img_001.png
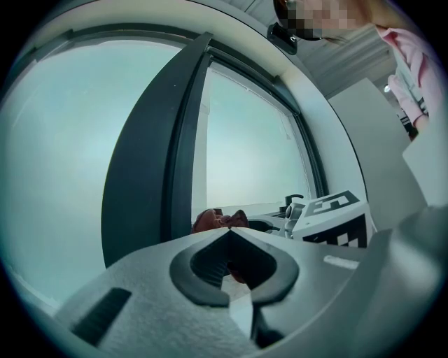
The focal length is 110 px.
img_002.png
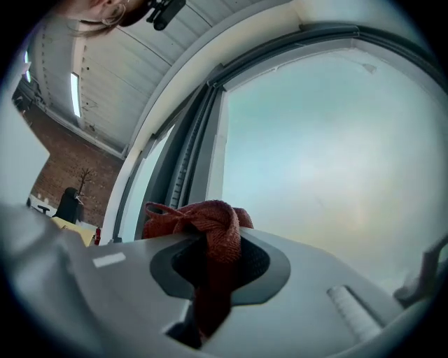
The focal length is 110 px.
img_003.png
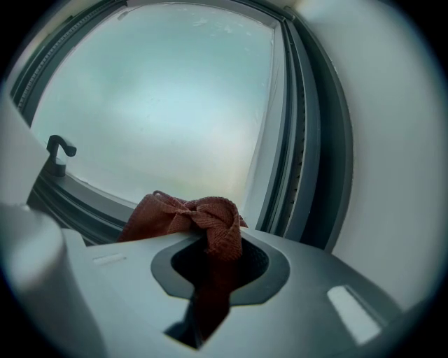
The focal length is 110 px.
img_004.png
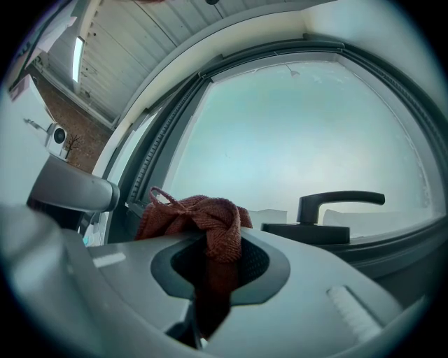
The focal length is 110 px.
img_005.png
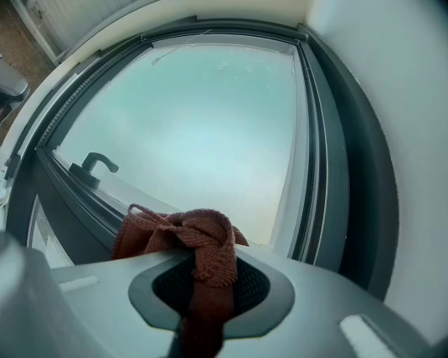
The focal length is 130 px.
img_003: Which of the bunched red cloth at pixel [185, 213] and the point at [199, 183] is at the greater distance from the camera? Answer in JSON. {"answer": "point at [199, 183]"}
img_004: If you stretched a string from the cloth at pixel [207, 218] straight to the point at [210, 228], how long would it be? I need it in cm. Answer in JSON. {"answer_cm": 0.9}
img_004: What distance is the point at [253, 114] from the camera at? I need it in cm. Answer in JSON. {"answer_cm": 27.2}
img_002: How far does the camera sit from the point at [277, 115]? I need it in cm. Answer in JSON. {"answer_cm": 22.3}
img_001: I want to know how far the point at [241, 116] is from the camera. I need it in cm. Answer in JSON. {"answer_cm": 43.3}
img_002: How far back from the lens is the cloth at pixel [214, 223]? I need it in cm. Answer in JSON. {"answer_cm": 8.3}
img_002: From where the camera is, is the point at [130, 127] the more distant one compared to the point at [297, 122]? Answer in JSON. {"answer": true}
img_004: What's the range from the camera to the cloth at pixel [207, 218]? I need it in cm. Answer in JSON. {"answer_cm": 8.6}
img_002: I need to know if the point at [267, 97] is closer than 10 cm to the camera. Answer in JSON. {"answer": false}
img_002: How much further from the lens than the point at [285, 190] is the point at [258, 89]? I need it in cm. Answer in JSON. {"answer_cm": 17.1}
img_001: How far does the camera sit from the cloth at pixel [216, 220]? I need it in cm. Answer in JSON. {"answer_cm": 13.4}
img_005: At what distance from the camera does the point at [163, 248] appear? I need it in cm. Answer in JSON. {"answer_cm": 8.3}
